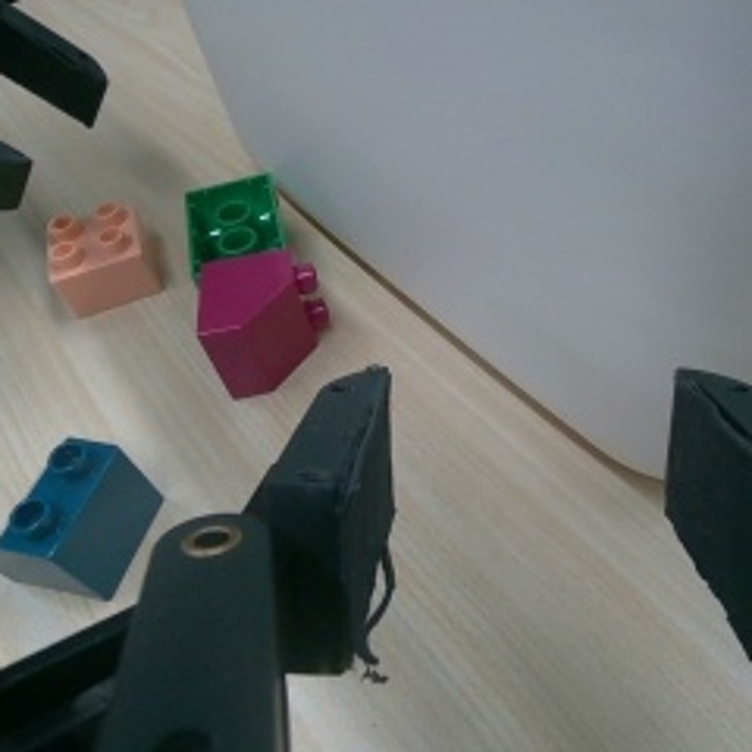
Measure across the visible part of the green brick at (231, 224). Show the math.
Real size ≈ 3.1 cm
Edges: (189, 235), (277, 214)
Apparent size = √((277 − 189)² + (235 − 214)²) = 90 px
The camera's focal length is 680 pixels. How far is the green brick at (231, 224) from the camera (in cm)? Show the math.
Distance = focal length × real size / apparent size = 680 × 3.1 / 90 = 23.4 cm
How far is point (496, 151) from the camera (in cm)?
13.0
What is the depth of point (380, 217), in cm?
20.6
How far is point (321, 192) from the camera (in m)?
0.231
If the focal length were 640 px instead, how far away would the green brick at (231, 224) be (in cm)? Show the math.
Distance = focal length × real size / apparent size = 640 × 3.1 / 90 = 22.0 cm
